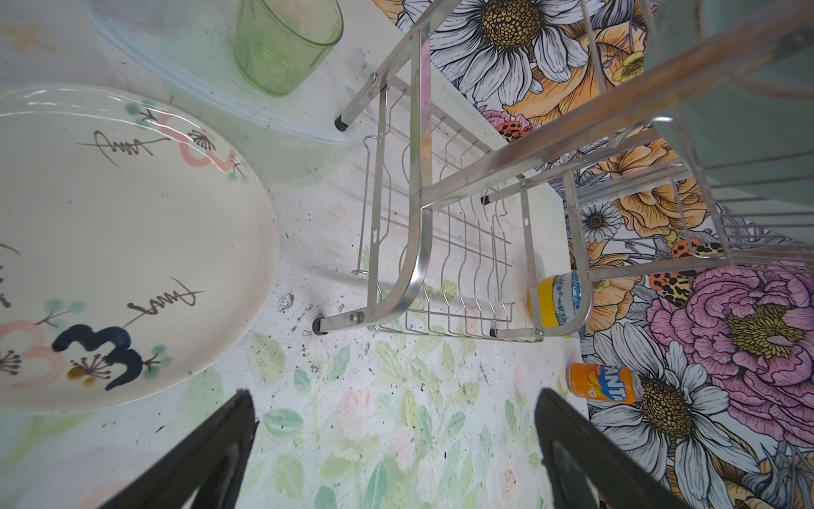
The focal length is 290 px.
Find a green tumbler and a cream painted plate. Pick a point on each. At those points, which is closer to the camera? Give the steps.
Green tumbler: at (287, 44), depth: about 23.7 cm
Cream painted plate: at (110, 241), depth: about 19.6 cm
Depths: 19.6 < 23.7
Closer: cream painted plate
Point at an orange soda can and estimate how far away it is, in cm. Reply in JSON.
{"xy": [603, 382], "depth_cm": 56.2}
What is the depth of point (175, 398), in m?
0.20
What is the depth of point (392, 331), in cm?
33.5
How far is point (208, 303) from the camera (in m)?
0.22
